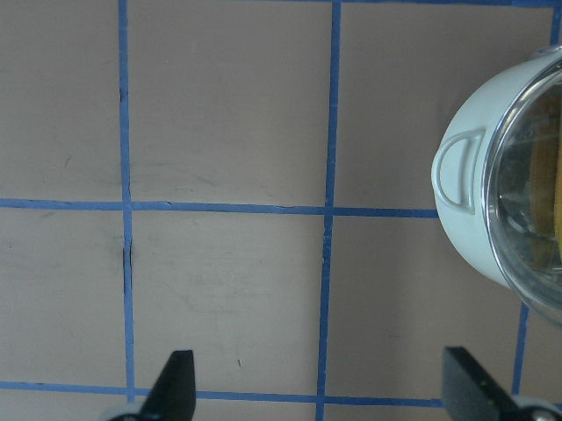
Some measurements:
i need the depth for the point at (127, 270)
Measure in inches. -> 19.3 inches
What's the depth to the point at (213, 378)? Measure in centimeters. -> 50.5 centimeters
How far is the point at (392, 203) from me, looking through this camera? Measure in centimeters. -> 47.1 centimeters
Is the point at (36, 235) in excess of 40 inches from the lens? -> No
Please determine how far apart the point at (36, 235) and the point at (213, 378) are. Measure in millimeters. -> 278 millimeters
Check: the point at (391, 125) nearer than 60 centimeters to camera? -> Yes
